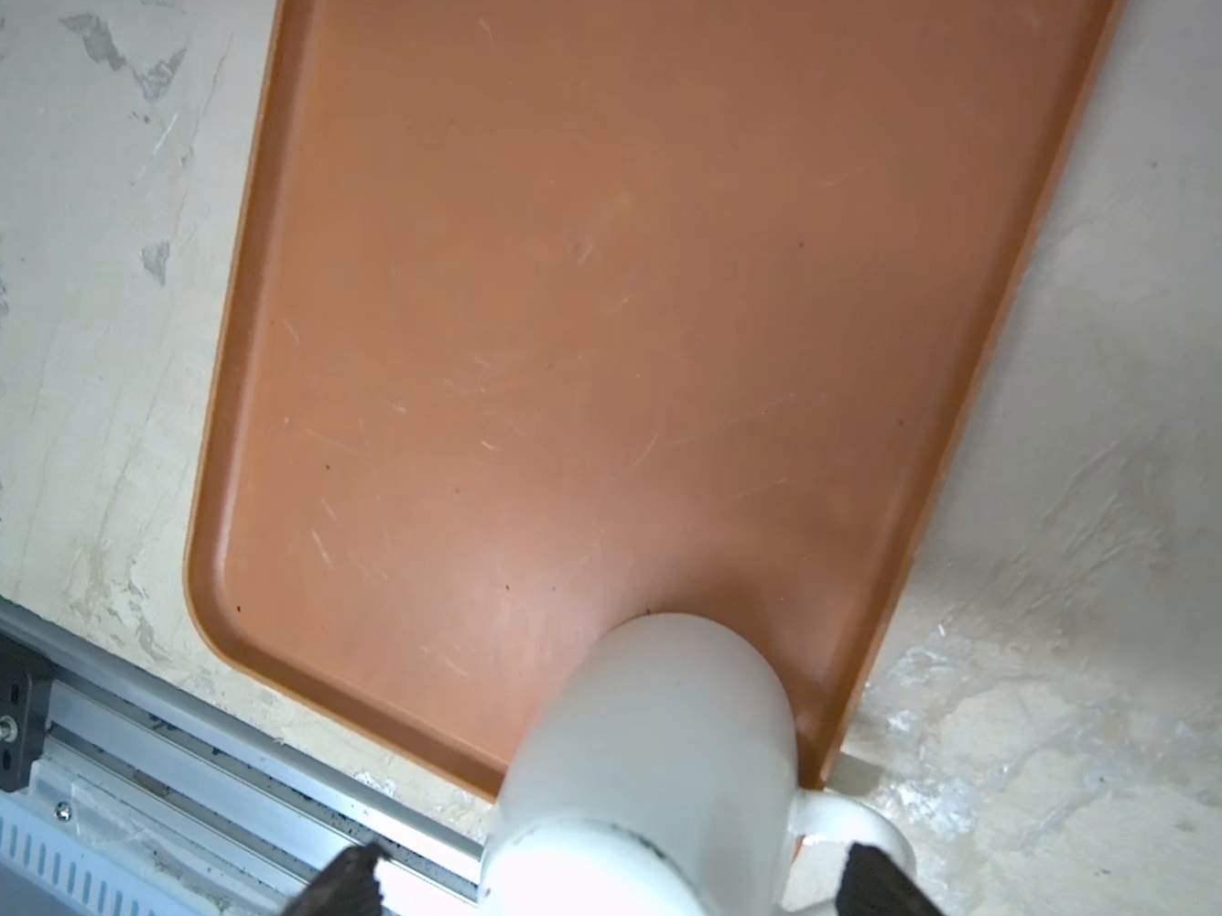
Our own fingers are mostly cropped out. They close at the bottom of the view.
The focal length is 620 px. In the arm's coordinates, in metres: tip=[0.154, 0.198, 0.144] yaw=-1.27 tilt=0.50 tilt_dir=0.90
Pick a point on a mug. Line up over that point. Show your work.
Mug: pixel (654, 814)
Going straight down, the gripper lands at: (649, 800)
Offset right in the image: about 0.000 m
Offset up in the image: about -0.002 m
Image right, in the arm's axes = (cos(yaw), sin(yaw)) = (cos(-1.27), sin(-1.27)) = (0.296, -0.955)
Image up, in the arm's axes = (-sin(yaw), cos(yaw)) = (0.955, 0.296)
Move = offset right * image right + offset up * image up = 0.000 * (0.296, -0.955) + (-0.002) * (0.955, 0.296) = (-0.002, -0.001) m
New position = tip + move = (0.154, 0.198) + (-0.002, -0.001) = (0.152, 0.197) m
Length of the move = sqrt((-0.002)^2 + (-0.001)^2) = 0.002 m
Already lined up (within 0.02 m)? 0.002 < 0.02, so yes
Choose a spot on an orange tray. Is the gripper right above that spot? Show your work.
Orange tray: pixel (636, 246)
Going straight down, the gripper lands at: (649, 800)
Offset right in the image: about -0.027 m
Offset up in the image: about 0.137 m
Image right, in the arm's axes = (cos(yaw), sin(yaw)) = (cos(-1.27), sin(-1.27)) = (0.296, -0.955)
Image up, in the arm's axes = (-sin(yaw), cos(yaw)) = (0.955, 0.296)
Move = offset right * image right + offset up * image up = -0.027 * (0.296, -0.955) + 0.137 * (0.955, 0.296) = (0.123, 0.066) m
New position = tip + move = (0.154, 0.198) + (0.123, 0.066) = (0.277, 0.264) m
Length of the move = sqrt(0.123^2 + 0.066^2) = 0.140 m
Lined up (within 0.02 m)? 0.140 >= 0.02, so no
